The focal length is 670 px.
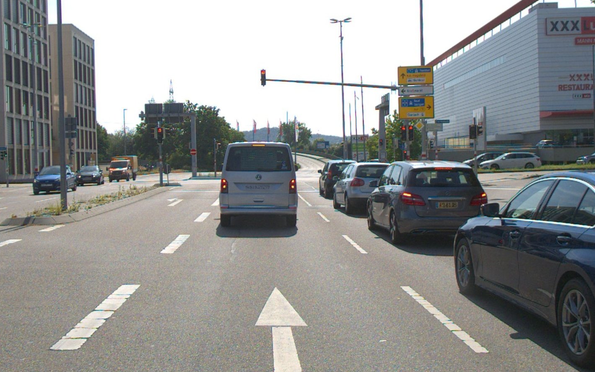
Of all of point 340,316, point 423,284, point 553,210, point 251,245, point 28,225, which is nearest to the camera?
point 553,210

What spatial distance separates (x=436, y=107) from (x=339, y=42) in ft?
94.5

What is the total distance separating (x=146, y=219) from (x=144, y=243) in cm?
538

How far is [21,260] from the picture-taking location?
10.6 meters

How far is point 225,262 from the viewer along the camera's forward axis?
10.4 m

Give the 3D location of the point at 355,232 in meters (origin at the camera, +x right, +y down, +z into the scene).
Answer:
(1.28, 0.98, 14.98)

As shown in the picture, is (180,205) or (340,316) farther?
(180,205)

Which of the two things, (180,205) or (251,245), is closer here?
(251,245)

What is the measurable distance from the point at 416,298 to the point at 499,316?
41.4 inches

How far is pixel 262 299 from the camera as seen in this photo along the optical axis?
300 inches

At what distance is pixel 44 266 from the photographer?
384 inches

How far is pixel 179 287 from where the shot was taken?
8.21 metres

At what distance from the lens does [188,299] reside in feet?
24.4

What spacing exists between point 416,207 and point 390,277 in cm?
379

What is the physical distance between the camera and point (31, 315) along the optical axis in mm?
6618

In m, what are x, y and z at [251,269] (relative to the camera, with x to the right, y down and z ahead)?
(-0.67, 1.16, 9.86)

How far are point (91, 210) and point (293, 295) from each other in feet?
41.6

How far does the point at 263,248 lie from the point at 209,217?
683cm

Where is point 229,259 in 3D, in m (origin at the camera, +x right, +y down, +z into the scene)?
(-1.08, 1.11, 10.71)

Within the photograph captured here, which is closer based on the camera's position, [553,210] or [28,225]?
[553,210]

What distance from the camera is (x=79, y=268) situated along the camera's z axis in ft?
31.5

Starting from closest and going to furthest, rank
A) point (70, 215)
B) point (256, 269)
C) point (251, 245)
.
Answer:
point (256, 269), point (251, 245), point (70, 215)

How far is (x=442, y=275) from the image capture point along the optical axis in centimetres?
933
